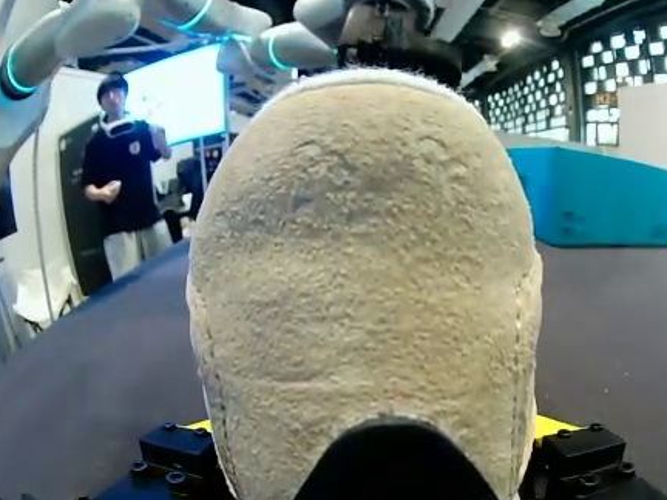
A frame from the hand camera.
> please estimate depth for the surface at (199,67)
Around 1808 mm.
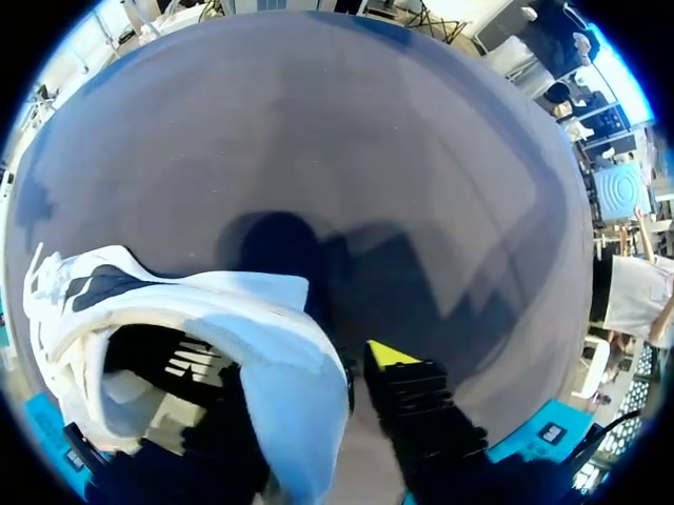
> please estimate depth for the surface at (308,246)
Around 146 mm.
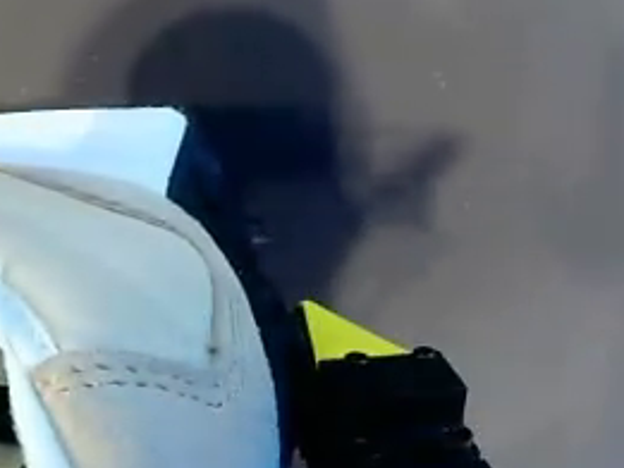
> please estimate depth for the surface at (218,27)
Around 153 mm.
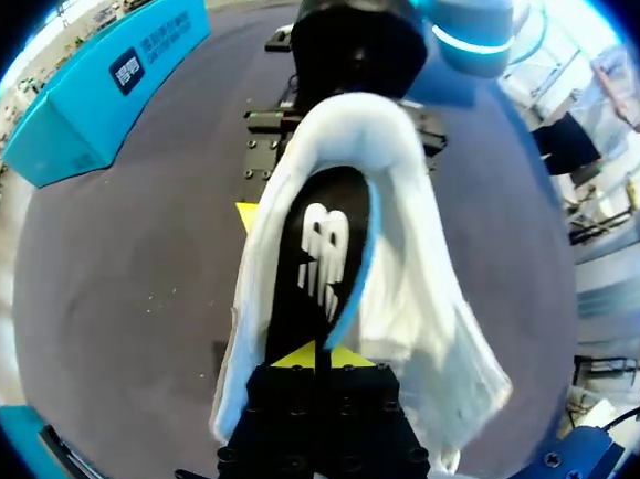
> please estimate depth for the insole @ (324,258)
Around 103 mm.
